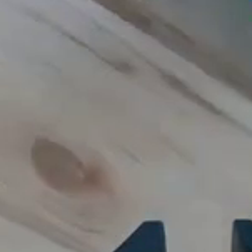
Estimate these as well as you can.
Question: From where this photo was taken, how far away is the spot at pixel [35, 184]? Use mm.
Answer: The depth is 228 millimetres.

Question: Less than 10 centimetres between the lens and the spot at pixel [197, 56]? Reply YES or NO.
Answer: NO

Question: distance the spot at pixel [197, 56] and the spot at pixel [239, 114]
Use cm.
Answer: They're about 3.1 centimetres apart.

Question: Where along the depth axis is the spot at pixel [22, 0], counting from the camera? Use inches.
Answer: The camera is 8.5 inches from the spot at pixel [22, 0].

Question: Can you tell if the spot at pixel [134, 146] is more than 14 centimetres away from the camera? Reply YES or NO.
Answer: YES

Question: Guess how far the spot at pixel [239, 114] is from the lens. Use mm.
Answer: Maybe 228 millimetres.

